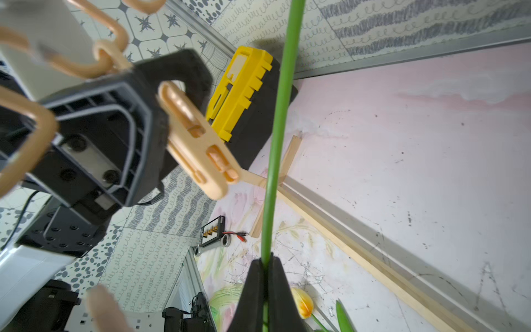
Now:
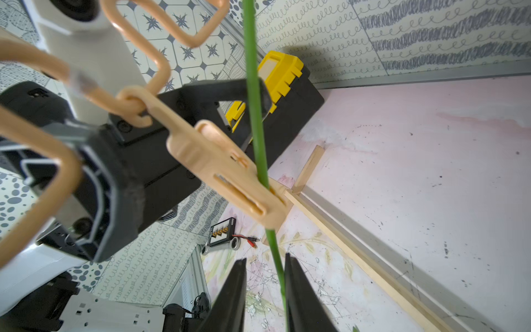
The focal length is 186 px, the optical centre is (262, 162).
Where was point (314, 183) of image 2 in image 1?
[294, 172]
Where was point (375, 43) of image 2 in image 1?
[338, 31]
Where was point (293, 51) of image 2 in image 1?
[262, 44]
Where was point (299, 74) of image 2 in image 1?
[269, 67]
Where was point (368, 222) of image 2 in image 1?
[343, 203]
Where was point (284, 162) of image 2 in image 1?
[265, 155]
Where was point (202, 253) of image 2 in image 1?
[196, 254]
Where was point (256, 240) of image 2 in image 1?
[245, 234]
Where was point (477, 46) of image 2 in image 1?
[426, 27]
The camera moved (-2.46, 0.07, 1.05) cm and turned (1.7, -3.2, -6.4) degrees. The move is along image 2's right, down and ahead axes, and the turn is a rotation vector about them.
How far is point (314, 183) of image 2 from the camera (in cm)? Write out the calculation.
In image 1: (294, 172)
Lens distortion: small
With the camera's turn undone = (294, 172) rotated by (-1.7, 3.2, 6.4) degrees = (303, 182)
Disparity in x = 303 - 314 = -11 px
Pixels from centre = 303 - 262 = 41 px
Depth = (focal length * move right - pixels from centre * move ahead) / disparity = (186 * (-2.46) - 41 * 1.05) / (-11) = (-457.56 - 43.05) / (-11) = -500.61 / (-11) = 45.5 cm
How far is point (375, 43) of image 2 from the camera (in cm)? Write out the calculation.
In image 1: (338, 31)
Lens distortion: small, but non-square pixels can throw off triangulation
Depth ≈ 39.2 cm
